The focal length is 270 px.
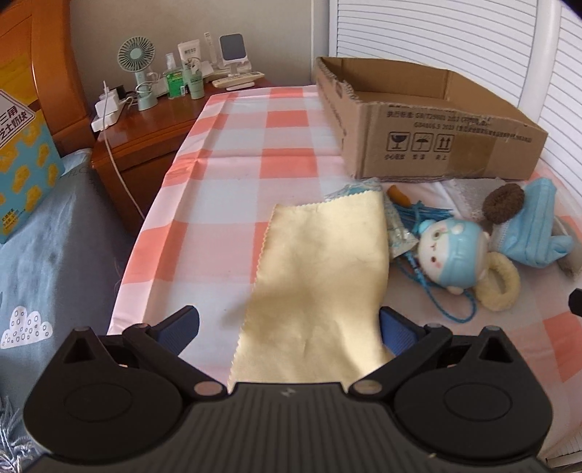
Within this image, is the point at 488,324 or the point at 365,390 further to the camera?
the point at 488,324

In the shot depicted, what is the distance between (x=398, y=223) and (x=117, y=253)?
56.5 centimetres

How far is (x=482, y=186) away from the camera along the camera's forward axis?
0.216 m

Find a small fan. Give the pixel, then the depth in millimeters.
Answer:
(136, 60), 497 millimeters

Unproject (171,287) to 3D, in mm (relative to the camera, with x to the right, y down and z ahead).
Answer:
(-81, 30, 174)

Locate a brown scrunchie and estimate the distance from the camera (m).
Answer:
(504, 202), 0.172 m

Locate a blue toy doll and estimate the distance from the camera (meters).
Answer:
(451,255), 0.139 meters

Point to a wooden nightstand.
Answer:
(146, 127)

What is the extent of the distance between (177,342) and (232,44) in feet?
2.374

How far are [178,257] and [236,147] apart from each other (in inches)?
6.09

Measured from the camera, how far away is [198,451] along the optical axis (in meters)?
0.038

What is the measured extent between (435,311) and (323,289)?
0.255ft

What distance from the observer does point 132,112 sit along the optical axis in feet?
1.915

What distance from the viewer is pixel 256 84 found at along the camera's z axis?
63.3 centimetres

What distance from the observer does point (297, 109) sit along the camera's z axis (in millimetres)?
361

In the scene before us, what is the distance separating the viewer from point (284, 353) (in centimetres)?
13.4

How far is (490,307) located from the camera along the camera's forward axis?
0.145m

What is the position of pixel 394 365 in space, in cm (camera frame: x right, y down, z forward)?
(3.1, 3.5, 6.8)

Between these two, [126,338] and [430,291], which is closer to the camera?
[126,338]

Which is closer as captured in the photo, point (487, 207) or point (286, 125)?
point (487, 207)

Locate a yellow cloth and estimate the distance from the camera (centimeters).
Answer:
[320, 284], 15.8 centimeters

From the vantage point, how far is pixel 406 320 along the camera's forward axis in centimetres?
11.0
